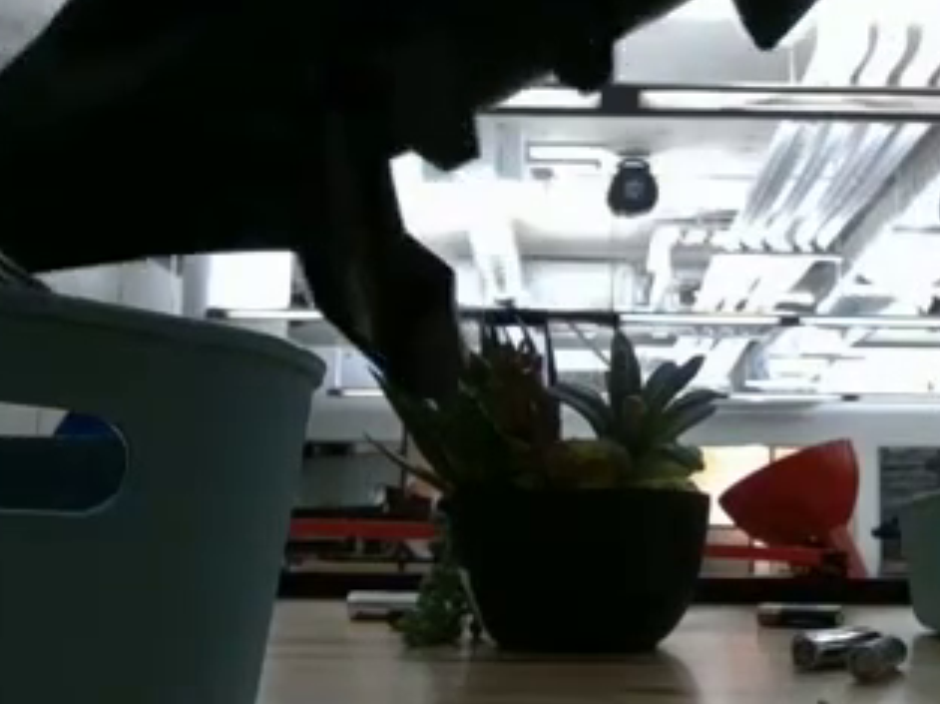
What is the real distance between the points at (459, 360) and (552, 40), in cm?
8.2
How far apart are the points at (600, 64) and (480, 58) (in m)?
0.037
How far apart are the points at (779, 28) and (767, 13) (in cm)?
0.5
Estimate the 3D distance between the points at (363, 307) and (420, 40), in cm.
8.7
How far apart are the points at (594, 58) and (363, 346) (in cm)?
9.7
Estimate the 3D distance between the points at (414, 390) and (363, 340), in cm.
2.8
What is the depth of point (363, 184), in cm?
23.3
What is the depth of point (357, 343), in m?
0.268
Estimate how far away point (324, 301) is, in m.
0.281
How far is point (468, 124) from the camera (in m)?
0.212
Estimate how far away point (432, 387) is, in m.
0.256
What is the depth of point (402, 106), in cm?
22.0
